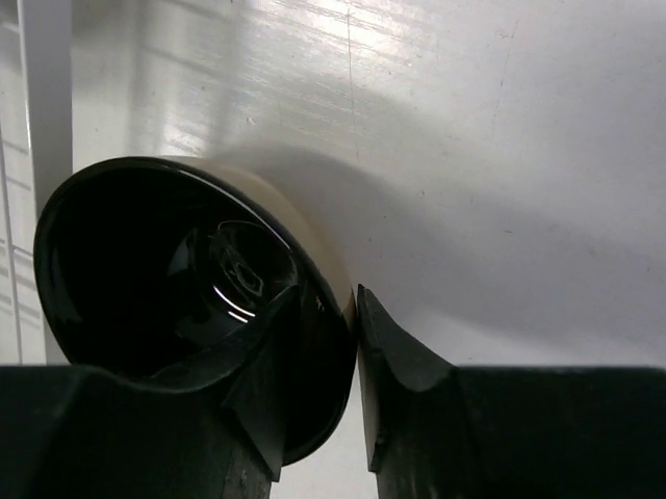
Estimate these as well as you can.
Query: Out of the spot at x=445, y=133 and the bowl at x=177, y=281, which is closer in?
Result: the spot at x=445, y=133
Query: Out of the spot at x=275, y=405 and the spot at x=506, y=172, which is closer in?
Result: the spot at x=275, y=405
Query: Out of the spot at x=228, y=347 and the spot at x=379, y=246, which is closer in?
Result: the spot at x=228, y=347
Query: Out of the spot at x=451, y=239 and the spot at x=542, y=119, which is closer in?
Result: the spot at x=542, y=119
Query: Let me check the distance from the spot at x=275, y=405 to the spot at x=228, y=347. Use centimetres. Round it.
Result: about 2 cm
